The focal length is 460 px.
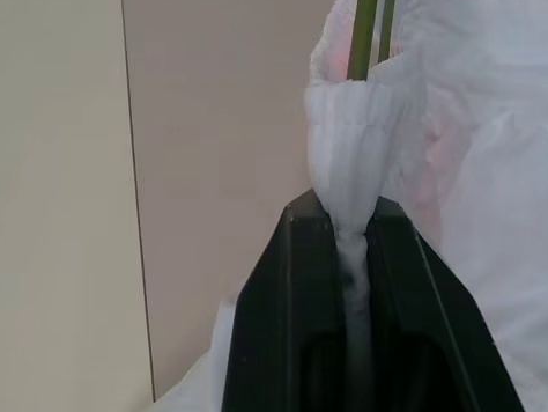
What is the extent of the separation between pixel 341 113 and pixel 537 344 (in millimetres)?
168

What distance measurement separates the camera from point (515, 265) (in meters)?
0.197

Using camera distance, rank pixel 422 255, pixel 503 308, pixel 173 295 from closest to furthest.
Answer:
pixel 422 255
pixel 503 308
pixel 173 295

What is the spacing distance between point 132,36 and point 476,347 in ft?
1.116

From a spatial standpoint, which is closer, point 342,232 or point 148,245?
point 342,232

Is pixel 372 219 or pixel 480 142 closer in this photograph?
pixel 372 219

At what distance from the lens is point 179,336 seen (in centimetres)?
25.8

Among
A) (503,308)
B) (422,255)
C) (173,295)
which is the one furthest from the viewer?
(173,295)

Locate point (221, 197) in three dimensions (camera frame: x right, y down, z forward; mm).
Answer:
(-31, -5, 269)

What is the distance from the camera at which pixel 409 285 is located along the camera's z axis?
0.211 ft

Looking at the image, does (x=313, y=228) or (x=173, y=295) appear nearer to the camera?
(x=313, y=228)

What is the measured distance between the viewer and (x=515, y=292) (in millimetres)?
195

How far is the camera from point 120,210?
0.300 m

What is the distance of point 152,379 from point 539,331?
0.197 meters

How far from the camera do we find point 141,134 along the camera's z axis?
309mm

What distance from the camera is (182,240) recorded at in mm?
272

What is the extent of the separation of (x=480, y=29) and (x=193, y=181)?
0.183m

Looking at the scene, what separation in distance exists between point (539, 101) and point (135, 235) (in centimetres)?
23.9

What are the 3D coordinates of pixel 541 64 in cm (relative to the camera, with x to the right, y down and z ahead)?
(13.3, -7.1, 21.6)

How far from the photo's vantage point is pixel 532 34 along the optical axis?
222 millimetres

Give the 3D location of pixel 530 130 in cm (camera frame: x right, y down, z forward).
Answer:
(12.3, -3.6, 21.0)

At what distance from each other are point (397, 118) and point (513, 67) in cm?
18.7

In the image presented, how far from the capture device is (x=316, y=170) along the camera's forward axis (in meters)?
0.076
